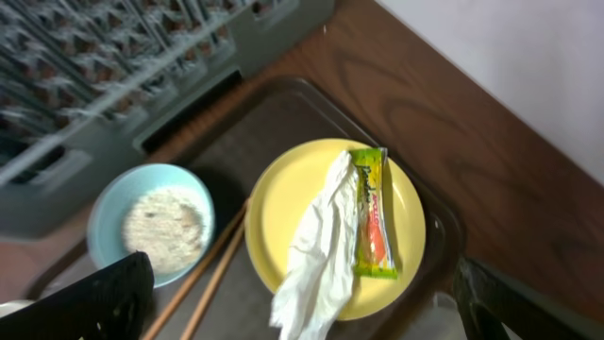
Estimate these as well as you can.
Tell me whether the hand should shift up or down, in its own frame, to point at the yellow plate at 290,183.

Down

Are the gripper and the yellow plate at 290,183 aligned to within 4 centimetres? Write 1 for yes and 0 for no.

0

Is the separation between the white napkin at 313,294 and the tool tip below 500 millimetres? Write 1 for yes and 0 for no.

1

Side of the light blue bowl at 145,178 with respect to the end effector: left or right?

Left

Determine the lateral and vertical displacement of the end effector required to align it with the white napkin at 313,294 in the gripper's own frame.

1.3 centimetres right, then 15.8 centimetres down

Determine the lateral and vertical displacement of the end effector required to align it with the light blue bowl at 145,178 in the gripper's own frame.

16.4 centimetres left, then 7.3 centimetres down

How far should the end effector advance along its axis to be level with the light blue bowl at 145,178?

21.7 centimetres

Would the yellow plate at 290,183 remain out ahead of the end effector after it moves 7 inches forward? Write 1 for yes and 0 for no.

1

